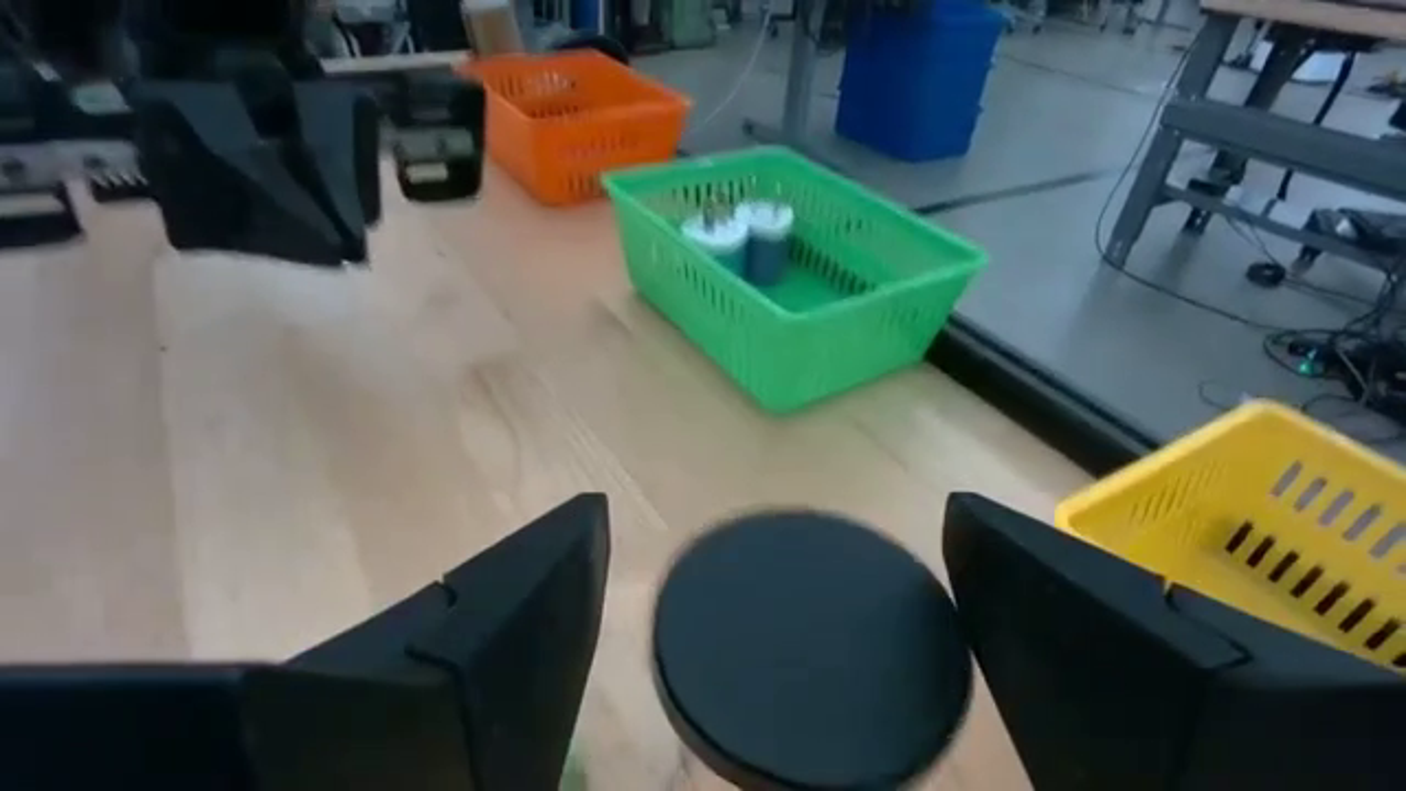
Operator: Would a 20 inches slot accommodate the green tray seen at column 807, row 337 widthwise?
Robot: Yes
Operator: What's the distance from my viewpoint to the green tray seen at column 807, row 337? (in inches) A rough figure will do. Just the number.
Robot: 11
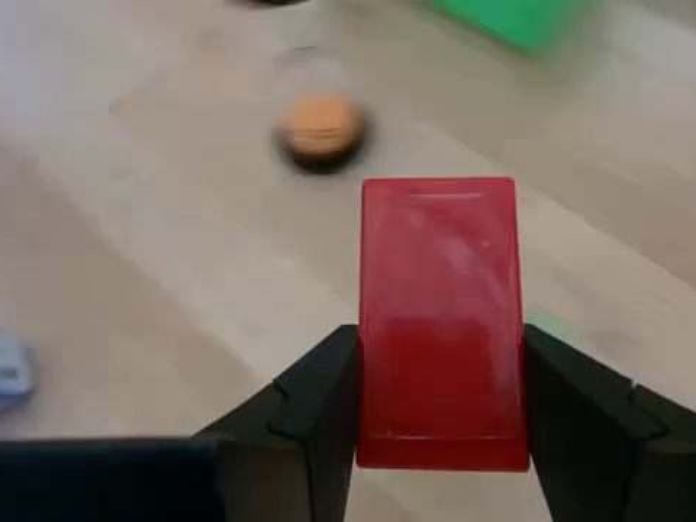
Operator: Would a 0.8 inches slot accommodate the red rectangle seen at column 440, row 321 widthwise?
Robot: No
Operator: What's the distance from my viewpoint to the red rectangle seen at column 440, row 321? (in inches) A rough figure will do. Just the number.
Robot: 4
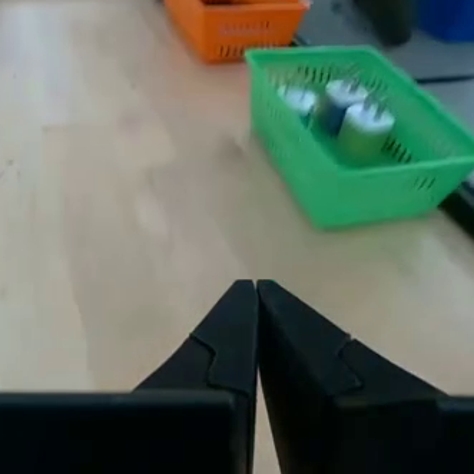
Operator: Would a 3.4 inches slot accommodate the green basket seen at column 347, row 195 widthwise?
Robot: No
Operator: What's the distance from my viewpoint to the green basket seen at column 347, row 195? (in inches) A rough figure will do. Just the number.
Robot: 11
